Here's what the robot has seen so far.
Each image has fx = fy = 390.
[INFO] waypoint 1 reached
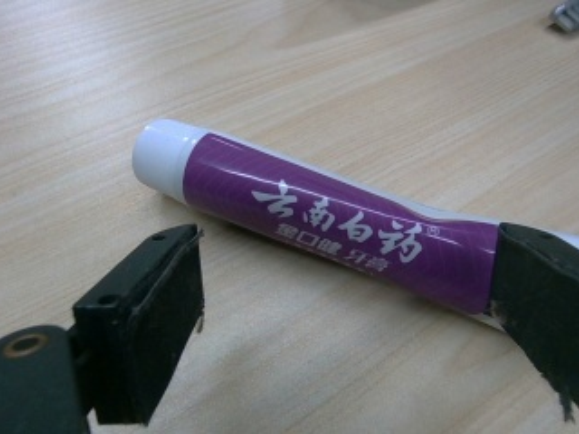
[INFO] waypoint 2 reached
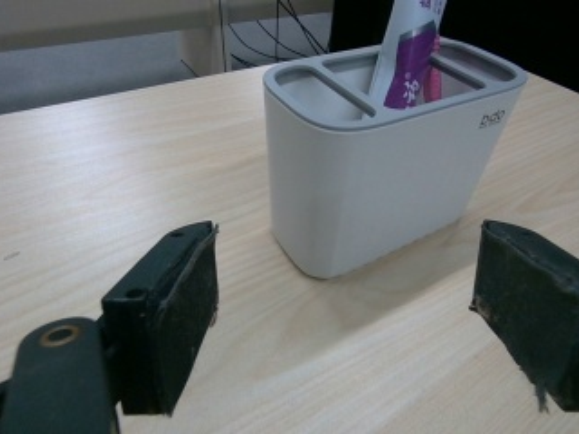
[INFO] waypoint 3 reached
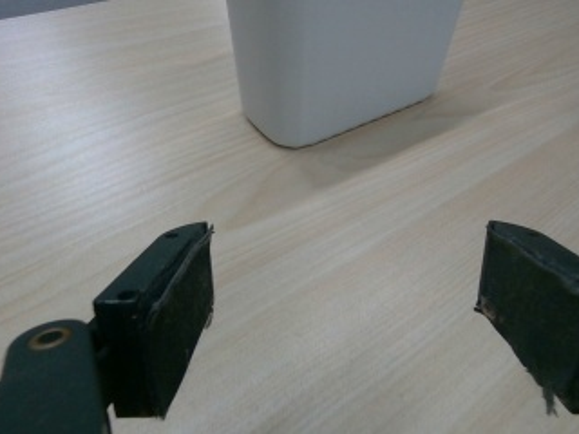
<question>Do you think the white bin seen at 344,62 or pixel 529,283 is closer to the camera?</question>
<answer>Pixel 529,283</answer>
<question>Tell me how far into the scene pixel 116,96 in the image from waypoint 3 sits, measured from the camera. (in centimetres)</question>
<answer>About 29.7 cm</answer>
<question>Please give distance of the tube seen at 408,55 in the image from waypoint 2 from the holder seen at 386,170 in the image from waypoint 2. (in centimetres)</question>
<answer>About 7.5 cm</answer>
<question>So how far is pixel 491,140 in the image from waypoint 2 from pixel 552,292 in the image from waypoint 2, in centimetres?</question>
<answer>About 18.9 cm</answer>
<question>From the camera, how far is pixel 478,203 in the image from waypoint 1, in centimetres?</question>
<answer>About 15.5 cm</answer>
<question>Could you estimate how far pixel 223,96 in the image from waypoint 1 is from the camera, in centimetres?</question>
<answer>About 19.4 cm</answer>
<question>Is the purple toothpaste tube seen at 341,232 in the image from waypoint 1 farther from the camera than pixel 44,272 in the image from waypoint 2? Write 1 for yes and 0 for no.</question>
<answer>0</answer>
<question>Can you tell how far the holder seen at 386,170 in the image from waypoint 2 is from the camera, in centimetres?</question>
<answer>About 19.6 cm</answer>
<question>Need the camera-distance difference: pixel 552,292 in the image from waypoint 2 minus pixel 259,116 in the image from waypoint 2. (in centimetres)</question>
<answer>About -33.5 cm</answer>
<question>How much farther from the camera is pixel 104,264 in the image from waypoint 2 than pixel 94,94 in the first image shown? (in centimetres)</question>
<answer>6.1 cm</answer>
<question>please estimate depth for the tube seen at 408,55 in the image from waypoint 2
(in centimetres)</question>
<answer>About 21.9 cm</answer>
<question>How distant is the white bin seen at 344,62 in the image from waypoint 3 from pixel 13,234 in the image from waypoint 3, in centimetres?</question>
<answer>About 19.5 cm</answer>
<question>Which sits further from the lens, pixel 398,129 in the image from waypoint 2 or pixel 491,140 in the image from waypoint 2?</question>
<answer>Pixel 491,140 in the image from waypoint 2</answer>
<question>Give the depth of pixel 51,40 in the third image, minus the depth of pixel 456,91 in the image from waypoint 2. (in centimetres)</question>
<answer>13.2 cm</answer>
